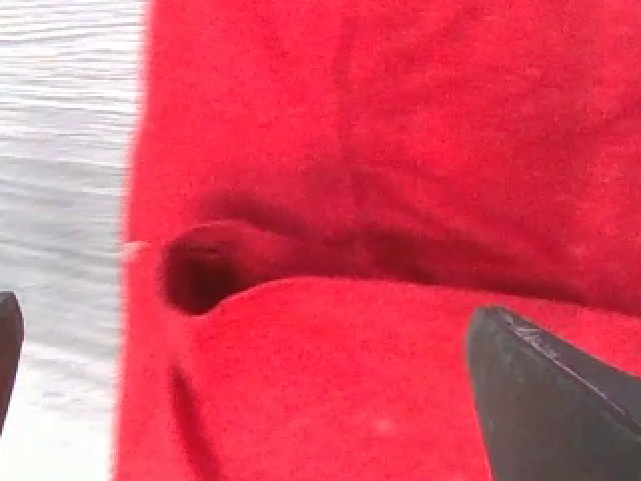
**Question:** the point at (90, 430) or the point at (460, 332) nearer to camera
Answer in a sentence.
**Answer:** That's the point at (460, 332).

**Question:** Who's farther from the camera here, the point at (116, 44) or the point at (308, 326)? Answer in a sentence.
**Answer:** The point at (116, 44) is further.

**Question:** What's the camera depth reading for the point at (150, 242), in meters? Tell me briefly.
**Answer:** 0.293 meters.

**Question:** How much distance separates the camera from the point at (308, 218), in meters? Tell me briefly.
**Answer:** 0.272 meters, roughly.

